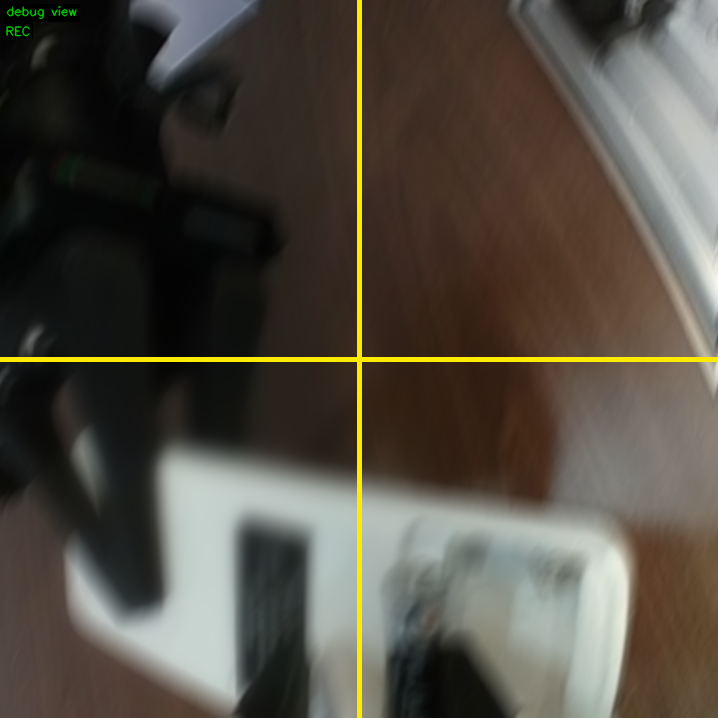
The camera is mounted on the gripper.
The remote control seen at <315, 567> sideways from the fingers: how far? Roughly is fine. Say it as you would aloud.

left: one centimetre

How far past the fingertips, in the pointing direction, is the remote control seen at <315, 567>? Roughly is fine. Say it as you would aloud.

one centimetre

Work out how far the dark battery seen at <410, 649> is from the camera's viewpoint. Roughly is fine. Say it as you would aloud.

eight centimetres

